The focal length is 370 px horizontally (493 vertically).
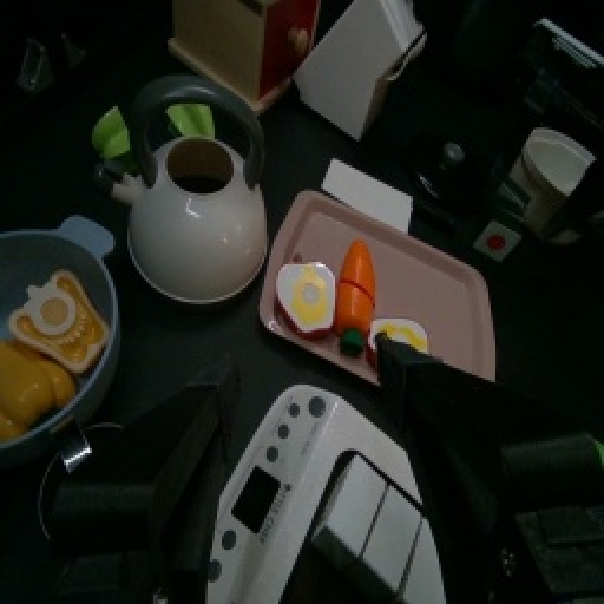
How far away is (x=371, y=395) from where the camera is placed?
33.3 centimetres
